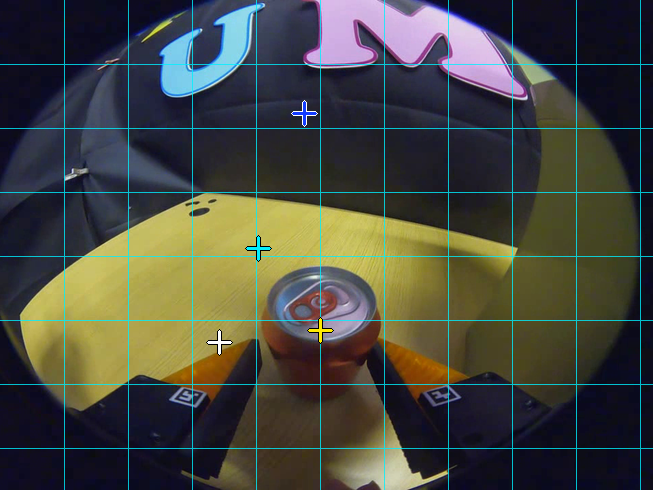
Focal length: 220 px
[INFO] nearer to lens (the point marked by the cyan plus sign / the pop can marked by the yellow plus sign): The pop can marked by the yellow plus sign
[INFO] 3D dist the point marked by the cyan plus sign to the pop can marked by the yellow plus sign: 27cm
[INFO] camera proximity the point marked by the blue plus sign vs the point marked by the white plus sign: The point marked by the white plus sign
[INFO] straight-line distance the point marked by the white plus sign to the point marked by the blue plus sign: 40cm
